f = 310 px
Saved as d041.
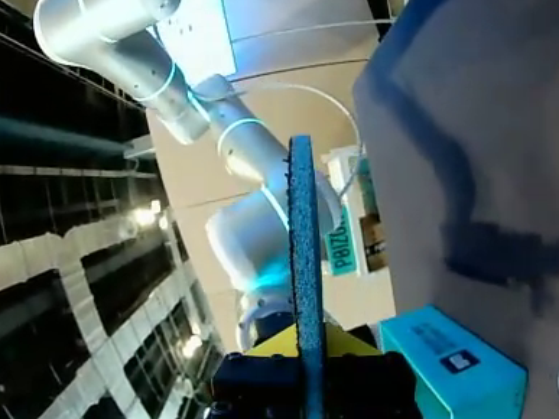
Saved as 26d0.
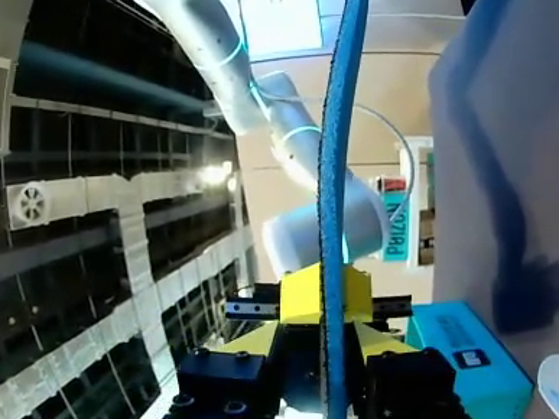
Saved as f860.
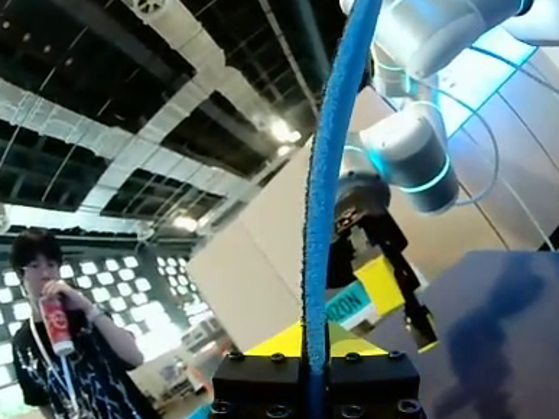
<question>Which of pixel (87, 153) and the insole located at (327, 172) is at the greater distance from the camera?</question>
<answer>Pixel (87, 153)</answer>
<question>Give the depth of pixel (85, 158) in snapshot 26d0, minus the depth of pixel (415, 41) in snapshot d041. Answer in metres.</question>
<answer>3.93m</answer>
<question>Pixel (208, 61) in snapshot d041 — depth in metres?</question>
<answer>1.69m</answer>
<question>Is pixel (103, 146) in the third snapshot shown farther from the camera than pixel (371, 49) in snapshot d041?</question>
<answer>Yes</answer>
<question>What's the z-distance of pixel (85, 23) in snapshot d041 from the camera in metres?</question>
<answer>0.24m</answer>
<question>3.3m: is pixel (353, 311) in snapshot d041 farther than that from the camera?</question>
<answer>No</answer>
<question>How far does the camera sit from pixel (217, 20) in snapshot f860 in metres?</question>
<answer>4.52m</answer>
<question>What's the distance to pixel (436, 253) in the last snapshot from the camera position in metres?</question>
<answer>1.96m</answer>
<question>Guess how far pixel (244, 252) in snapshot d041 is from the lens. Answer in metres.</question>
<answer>0.37m</answer>
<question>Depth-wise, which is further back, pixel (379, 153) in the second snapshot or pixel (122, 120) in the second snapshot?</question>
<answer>Pixel (122, 120) in the second snapshot</answer>
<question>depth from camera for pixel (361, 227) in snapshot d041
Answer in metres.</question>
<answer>1.70m</answer>
